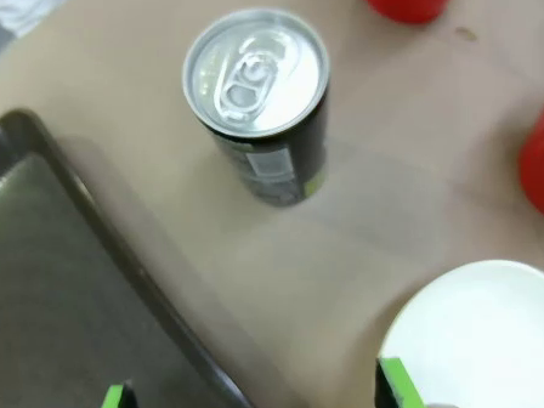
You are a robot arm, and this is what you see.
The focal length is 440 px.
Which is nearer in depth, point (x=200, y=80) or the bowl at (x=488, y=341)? point (x=200, y=80)
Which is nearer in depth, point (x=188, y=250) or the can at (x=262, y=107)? can at (x=262, y=107)
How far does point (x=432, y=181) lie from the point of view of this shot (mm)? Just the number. 262
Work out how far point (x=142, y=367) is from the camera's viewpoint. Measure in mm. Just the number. 225
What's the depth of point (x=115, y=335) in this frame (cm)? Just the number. 22.7
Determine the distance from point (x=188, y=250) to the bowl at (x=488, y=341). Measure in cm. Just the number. 18.4
